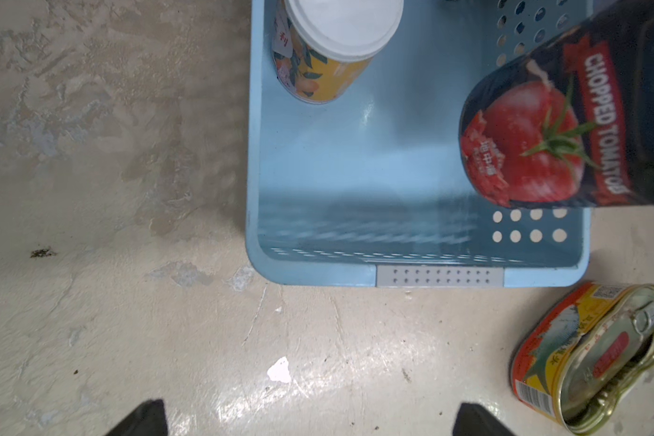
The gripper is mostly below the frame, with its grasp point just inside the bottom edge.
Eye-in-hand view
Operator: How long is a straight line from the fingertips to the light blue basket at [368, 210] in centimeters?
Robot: 17.1 cm
